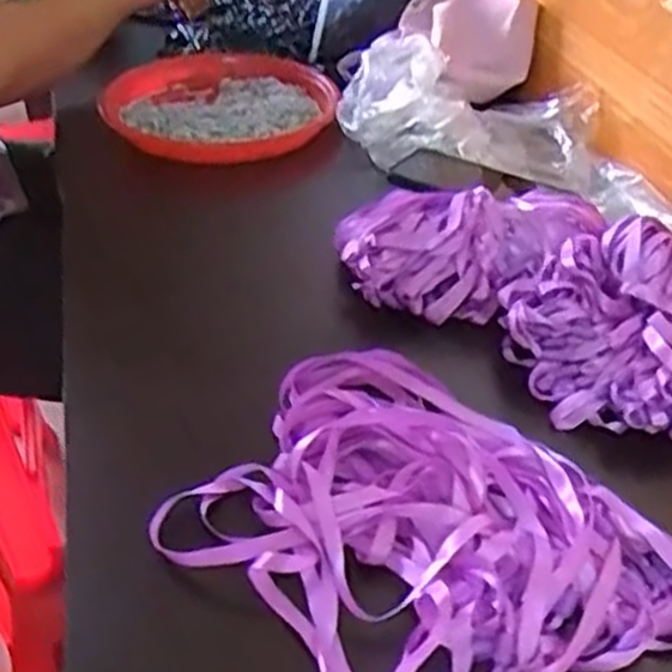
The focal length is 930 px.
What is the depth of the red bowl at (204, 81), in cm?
97.5
